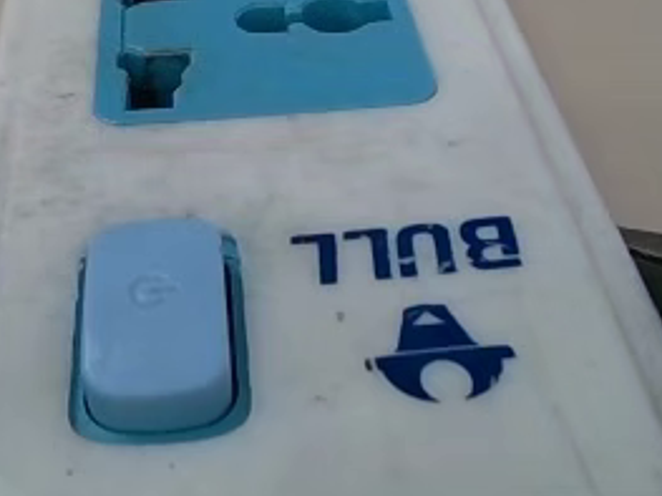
Seen from the camera, which is farther off, pixel (190, 288) or pixel (169, 104)? Answer: Pixel (169, 104).
Seen from the camera, which is farther off, pixel (179, 424) or pixel (522, 154)? Answer: Pixel (522, 154).
depth of pixel (529, 366) Answer: Around 7.3 centimeters.
How much is the distance from pixel (169, 104) to pixel (179, 424)? Answer: Around 4.0 centimeters.
